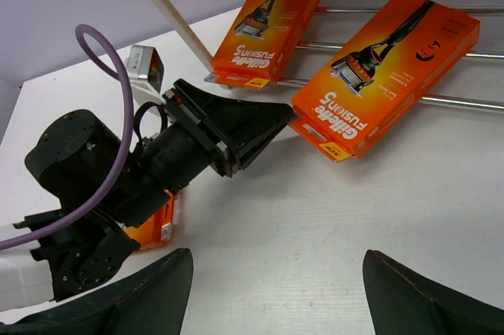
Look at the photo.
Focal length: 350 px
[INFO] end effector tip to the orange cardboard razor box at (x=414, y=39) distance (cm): 31.1
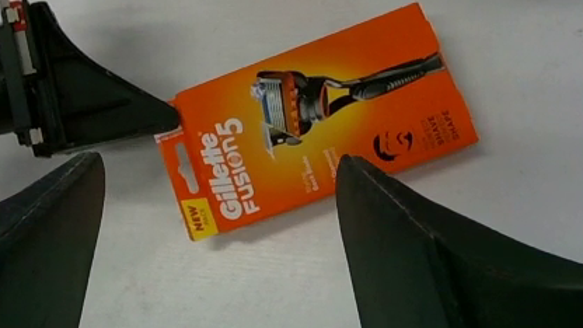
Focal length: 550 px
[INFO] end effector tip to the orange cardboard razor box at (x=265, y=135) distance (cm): 22.2
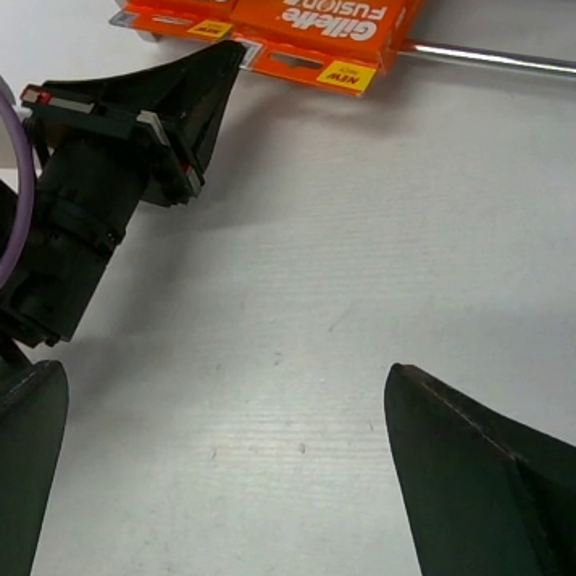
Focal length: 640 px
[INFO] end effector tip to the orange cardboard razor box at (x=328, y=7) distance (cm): 29.2
